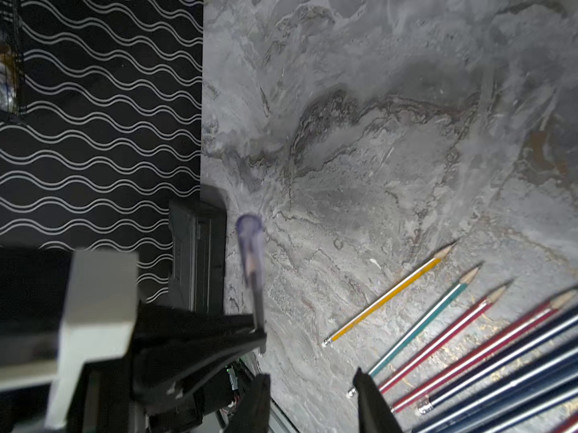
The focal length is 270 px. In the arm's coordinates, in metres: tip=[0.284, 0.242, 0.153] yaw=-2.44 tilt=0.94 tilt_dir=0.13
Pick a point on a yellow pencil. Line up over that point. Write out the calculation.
Yellow pencil: at (443, 252)
Spot straight below the gripper: (474, 314)
Gap right in the picture ~ -0.021 m
Gap up in the picture ~ 0.039 m
Picture right, in the arm's axes = (cos(yaw), sin(yaw)) = (cos(-2.44), sin(-2.44)) = (-0.764, -0.645)
Picture up, in the arm's axes = (-sin(yaw), cos(yaw)) = (0.645, -0.764)
Move = gap right * picture right + gap up * picture up = -0.021 * (-0.764, -0.645) + 0.039 * (0.645, -0.764) = (0.041, -0.016) m
New position = tip + move = (0.284, 0.242) + (0.041, -0.016) = (0.325, 0.226) m
Length of the move = sqrt(0.041**2 + (-0.016)**2) = 0.044 m
Lined up already (within 0.02 m)? 0.044 >= 0.02, so no
